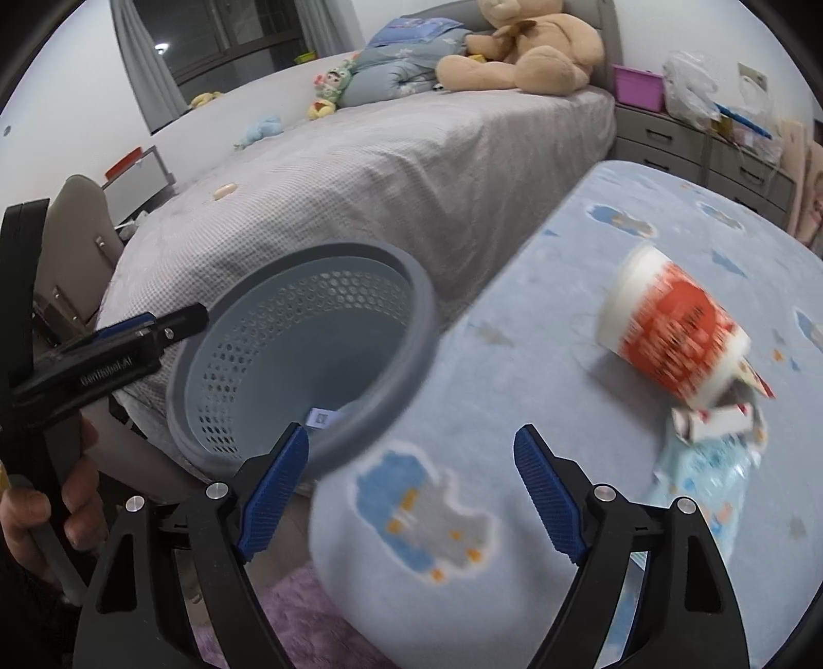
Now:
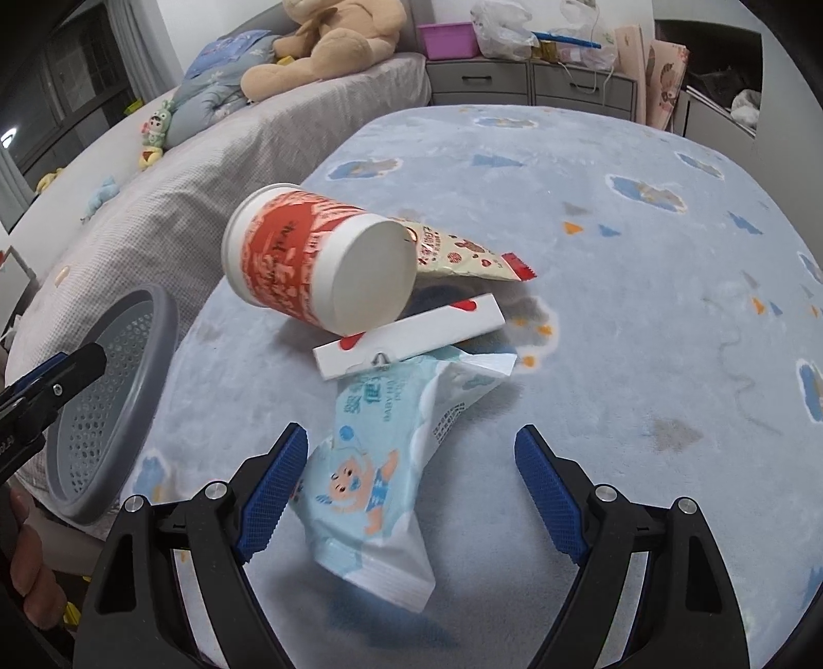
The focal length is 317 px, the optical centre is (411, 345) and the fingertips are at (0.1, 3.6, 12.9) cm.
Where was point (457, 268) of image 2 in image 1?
[743, 375]
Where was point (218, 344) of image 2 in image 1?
[513, 355]
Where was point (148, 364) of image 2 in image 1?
[418, 345]
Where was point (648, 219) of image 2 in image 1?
[814, 361]
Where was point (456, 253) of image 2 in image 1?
[743, 363]
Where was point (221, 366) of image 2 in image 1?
[522, 383]
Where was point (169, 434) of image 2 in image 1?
[443, 435]
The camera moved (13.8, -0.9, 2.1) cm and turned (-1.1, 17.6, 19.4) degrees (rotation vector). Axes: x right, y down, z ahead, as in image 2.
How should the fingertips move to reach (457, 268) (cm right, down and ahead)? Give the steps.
In image 1: (743, 375)
Lens distortion: too large to triangulate
Depth by eye ≈ 15.1 cm
Right of the camera = (x - centre x) · depth / focal length = (457 - 411) · 15.1 / 317 = 2.2 cm
Down from the camera = (y - centre y) · depth / focal length = (268 - 345) · 15.1 / 317 = -3.7 cm
From the fingertips = (right, down, depth) - fingertips = (2.2, -3.7, 15.1) - (0.1, 3.6, 12.9) = (2.1, -7.3, 2.2) cm
Between the fingers? no
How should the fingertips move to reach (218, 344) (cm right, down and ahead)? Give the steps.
In image 1: (513, 355)
Lens distortion: too large to triangulate
Depth by eye ≈ 19.2 cm
Right of the camera ≈ -13.6 cm
Down from the camera ≈ -0.1 cm
From the fingertips = (right, down, depth) - fingertips = (-13.6, -0.1, 19.2) - (0.1, 3.6, 12.9) = (-13.7, -3.7, 6.3) cm
Between the fingers? no
